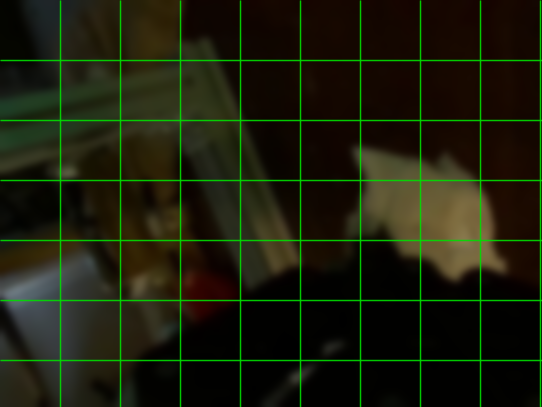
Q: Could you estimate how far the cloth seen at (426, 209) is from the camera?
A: 16.3 centimeters
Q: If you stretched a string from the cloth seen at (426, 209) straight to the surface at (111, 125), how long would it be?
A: 31.8 centimeters
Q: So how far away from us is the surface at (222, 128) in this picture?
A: 44.2 centimeters
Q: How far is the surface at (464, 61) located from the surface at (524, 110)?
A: 4.6 centimeters
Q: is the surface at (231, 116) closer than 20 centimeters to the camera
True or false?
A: false
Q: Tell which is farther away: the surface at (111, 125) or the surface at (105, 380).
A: the surface at (105, 380)
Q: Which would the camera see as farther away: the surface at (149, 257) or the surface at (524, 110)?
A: the surface at (149, 257)
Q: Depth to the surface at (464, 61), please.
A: 25.2 centimeters
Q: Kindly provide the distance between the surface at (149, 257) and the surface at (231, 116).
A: 16.7 centimeters
